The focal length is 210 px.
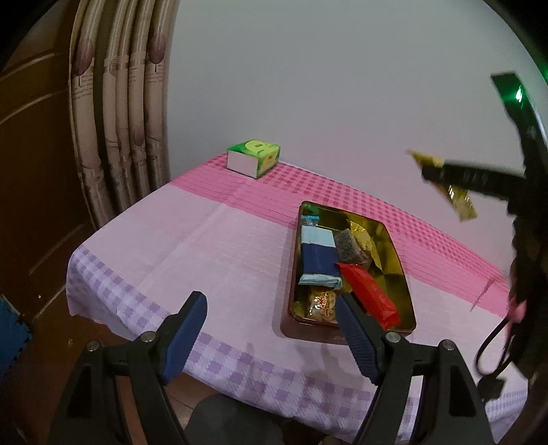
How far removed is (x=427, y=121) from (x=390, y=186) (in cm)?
23.5

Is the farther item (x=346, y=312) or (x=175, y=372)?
(x=346, y=312)

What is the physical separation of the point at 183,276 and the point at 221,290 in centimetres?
6.0

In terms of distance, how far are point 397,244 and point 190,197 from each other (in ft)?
1.537

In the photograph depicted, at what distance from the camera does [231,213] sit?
39.7 cm

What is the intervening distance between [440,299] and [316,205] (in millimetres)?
327

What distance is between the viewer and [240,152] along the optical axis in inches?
19.43

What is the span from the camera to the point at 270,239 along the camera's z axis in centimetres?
36.1

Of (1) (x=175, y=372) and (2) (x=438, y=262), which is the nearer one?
(1) (x=175, y=372)

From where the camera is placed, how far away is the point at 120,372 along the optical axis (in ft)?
0.178

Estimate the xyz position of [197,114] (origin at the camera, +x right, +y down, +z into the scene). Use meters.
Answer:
(-0.272, -0.452, 0.654)

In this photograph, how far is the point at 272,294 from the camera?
27.9 centimetres

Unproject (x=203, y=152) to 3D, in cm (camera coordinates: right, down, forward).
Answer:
(-26.0, -32.4, 74.4)

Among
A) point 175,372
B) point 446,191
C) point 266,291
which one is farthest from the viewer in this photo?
point 266,291

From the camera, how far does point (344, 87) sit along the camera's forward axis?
1.438 feet

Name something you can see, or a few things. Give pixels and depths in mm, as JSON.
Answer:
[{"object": "gold tin", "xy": [391, 251], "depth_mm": 326}, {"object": "red packet", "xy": [370, 294], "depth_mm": 222}, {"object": "curtain", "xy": [120, 120], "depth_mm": 529}, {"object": "blue bar", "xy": [319, 253], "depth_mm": 284}, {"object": "table", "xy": [206, 240], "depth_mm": 334}, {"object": "brown packet", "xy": [349, 243], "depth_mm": 307}]

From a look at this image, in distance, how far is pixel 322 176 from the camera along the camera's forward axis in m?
0.608

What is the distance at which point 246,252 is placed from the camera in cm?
33.0
